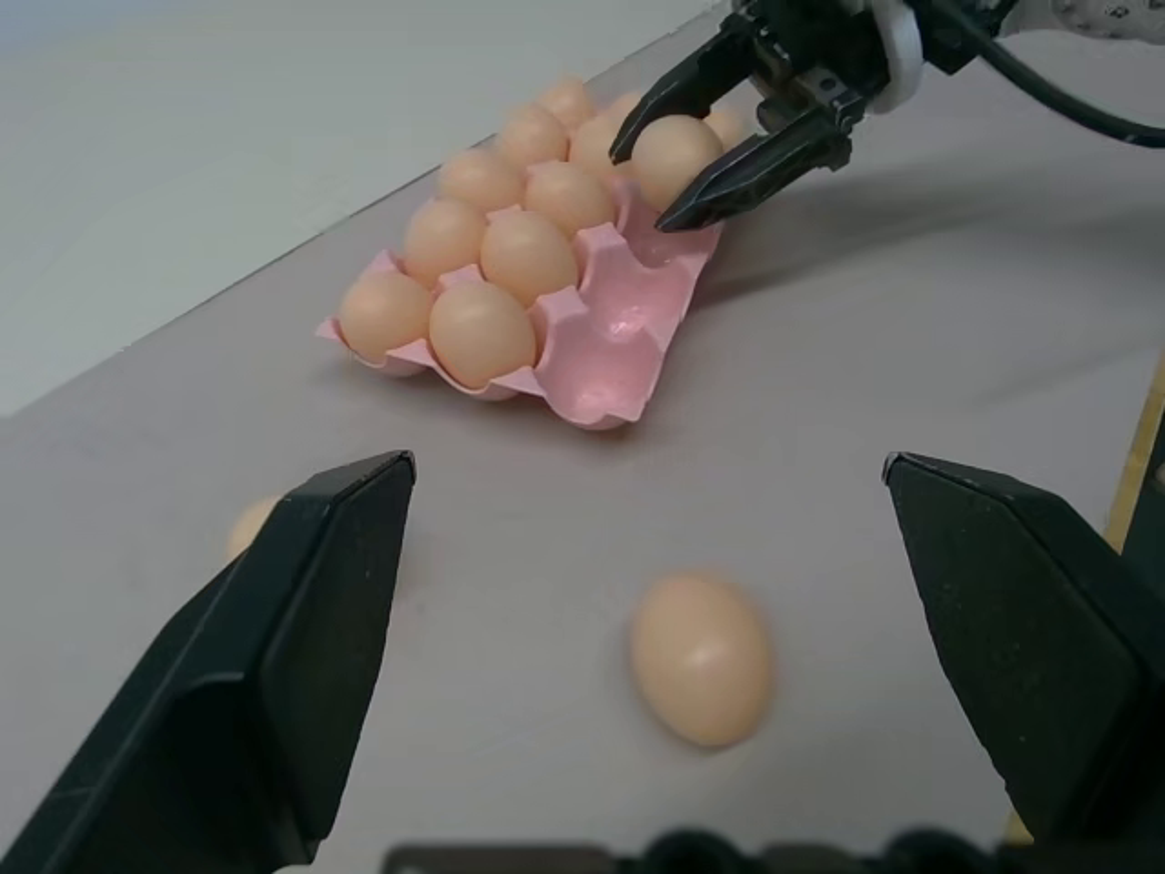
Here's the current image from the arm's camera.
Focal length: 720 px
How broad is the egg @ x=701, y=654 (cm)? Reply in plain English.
The real width of the egg @ x=701, y=654 is roughly 3.8 cm.
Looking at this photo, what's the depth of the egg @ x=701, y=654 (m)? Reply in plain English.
In this image, the depth of the egg @ x=701, y=654 is roughly 0.186 m.
